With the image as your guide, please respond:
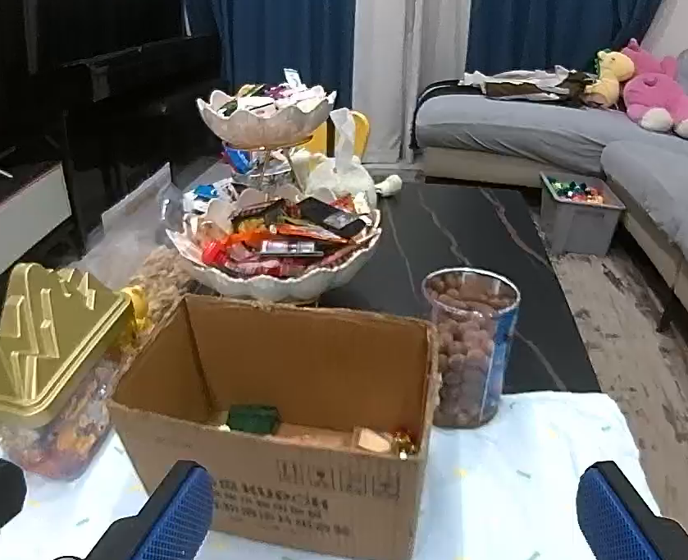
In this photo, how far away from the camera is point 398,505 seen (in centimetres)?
31.6

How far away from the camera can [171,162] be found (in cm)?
213.6

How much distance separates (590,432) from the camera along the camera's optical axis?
18.71 inches

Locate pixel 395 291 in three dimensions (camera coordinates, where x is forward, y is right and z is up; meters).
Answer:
(0.751, 0.077, -0.018)

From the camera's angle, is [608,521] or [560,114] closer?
[608,521]

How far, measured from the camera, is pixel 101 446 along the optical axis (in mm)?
484

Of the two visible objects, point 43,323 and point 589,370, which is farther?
point 589,370

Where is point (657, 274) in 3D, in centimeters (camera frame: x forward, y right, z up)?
(157.1, 111.9, 3.8)

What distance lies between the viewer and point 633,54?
2.139 m

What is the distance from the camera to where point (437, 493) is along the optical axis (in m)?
0.434

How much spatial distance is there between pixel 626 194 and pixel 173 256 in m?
1.476

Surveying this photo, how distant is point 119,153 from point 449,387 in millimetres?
1994

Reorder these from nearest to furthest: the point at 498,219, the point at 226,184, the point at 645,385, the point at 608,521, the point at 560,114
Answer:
the point at 608,521 → the point at 226,184 → the point at 498,219 → the point at 645,385 → the point at 560,114

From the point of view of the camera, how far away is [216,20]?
2485 mm

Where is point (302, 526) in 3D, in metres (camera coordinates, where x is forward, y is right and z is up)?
(0.358, -0.035, -0.189)

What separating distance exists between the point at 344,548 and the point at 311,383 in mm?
161

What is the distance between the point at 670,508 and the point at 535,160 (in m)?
1.426

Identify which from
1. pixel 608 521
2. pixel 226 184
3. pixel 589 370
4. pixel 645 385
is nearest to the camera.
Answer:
pixel 608 521

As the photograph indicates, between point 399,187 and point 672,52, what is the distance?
2.362 m

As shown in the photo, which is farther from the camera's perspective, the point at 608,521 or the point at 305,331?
the point at 305,331

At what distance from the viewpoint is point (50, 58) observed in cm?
163.2

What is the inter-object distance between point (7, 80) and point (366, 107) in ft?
5.763

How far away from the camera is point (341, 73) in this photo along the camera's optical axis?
2.504 m
